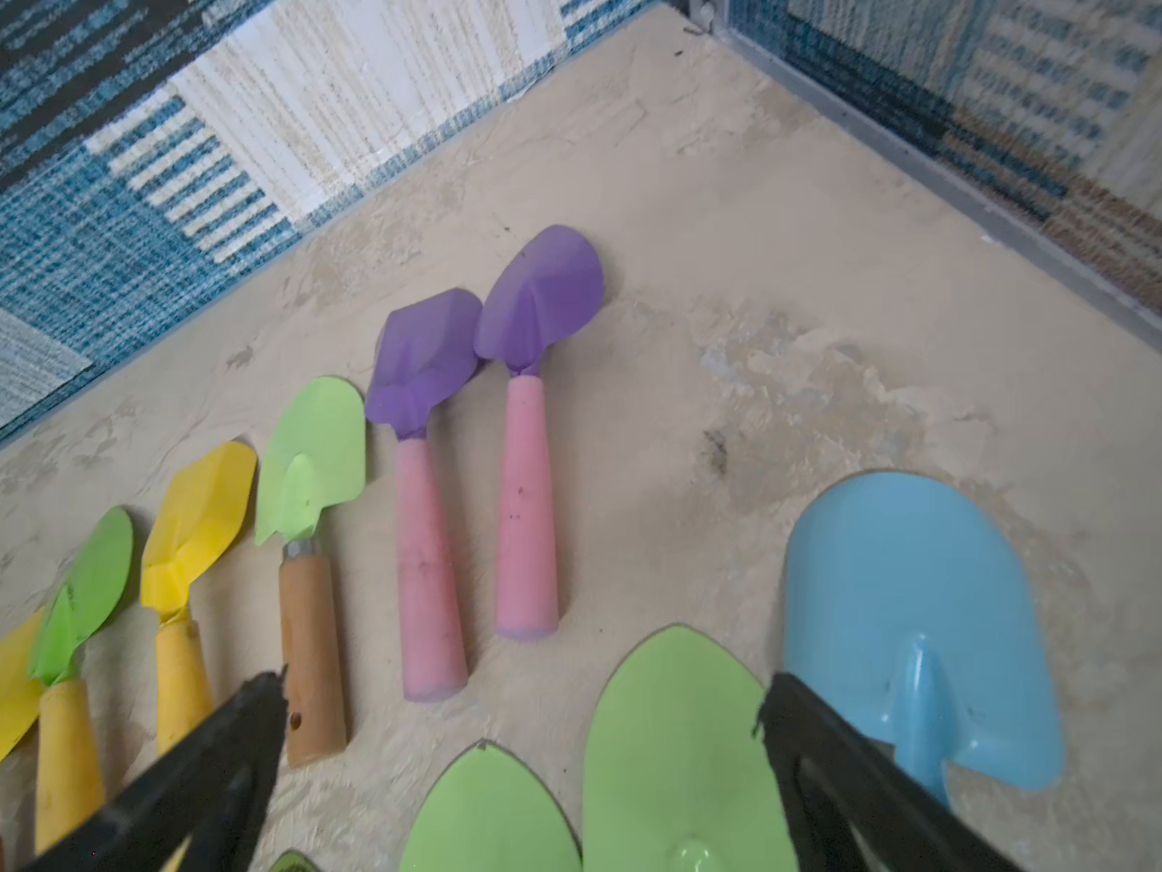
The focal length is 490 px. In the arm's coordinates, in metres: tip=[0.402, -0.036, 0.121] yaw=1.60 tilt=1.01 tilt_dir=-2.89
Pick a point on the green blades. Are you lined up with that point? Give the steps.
Green blades: pixel (674, 738)
Spot straight below the gripper: (622, 718)
Gap right in the picture ≈ 0.018 m
Gap up in the picture ≈ -0.006 m
Picture right, in the arm's axes = (cos(yaw), sin(yaw)) = (cos(1.60), sin(1.60)) = (-0.029, 1.000)
Picture up, in the arm's axes = (-sin(yaw), cos(yaw)) = (-1.000, -0.029)
Move = gap right × picture right + gap up × picture up = 0.018 × (-0.029, 1.000) + (-0.006) × (-1.000, -0.029) = (0.005, 0.018) m
New position = tip + move = (0.402, -0.036) + (0.005, 0.018) = (0.407, -0.018) m
Distance to move = √(0.005² + 0.018²) = 0.019 m
Lined up (within 0.02 m)? 0.019 < 0.02, so yes
